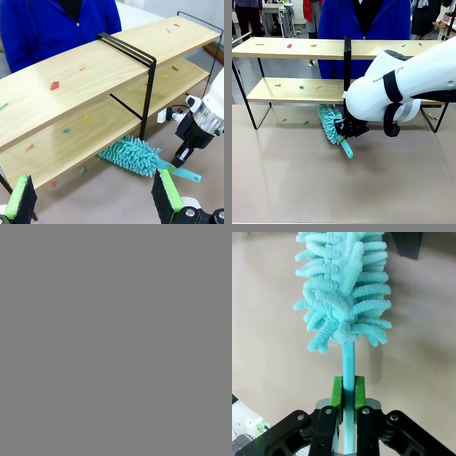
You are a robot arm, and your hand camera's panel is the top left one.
(1) what is distance of the shelves located at (82, 80) to the camera
(A) 45.2 centimetres (B) 89.3 centimetres (C) 176.2 centimetres (D) 347.9 centimetres
Solution: A
(2) Is the point at (6, 72) or the point at (34, 167) the nearer one?
(A) the point at (6, 72) (B) the point at (34, 167)
Solution: B
(3) How much distance separates the camera from the point at (218, 21)?
(A) 617.8 centimetres (B) 298.1 centimetres (C) 1280.1 centimetres (D) 143.9 centimetres
Solution: B
(4) When you look at this photo, can you tell me which of the two, the point at (70, 58) or the point at (12, 23), is positioned farther away from the camera that took it?
(A) the point at (70, 58) (B) the point at (12, 23)
Solution: B
(5) Please estimate how far the point at (34, 167) lies from the shelves located at (82, 80).
(A) 48.8 centimetres (B) 24.8 centimetres (C) 6.4 centimetres (D) 12.6 centimetres
Solution: B
(6) Estimate depth: the point at (71, 15).
(A) 71.6 centimetres (B) 34.4 centimetres (C) 16.5 centimetres (D) 7.9 centimetres
Solution: A
(7) Need depth of the point at (205, 158) from the camera.
(A) 39.0 centimetres (B) 71.6 centimetres (C) 21.3 centimetres (D) 11.6 centimetres
Solution: B
